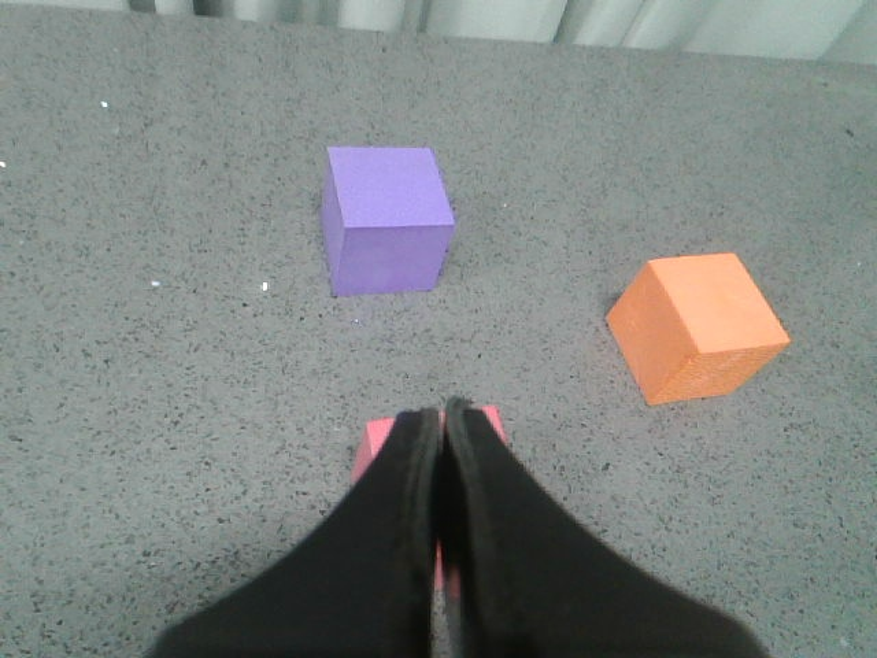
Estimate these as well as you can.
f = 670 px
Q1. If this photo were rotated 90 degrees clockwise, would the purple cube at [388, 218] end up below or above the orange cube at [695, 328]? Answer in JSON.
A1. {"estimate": "above"}

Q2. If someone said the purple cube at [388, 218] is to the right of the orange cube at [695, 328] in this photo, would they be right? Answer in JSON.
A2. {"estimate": "no"}

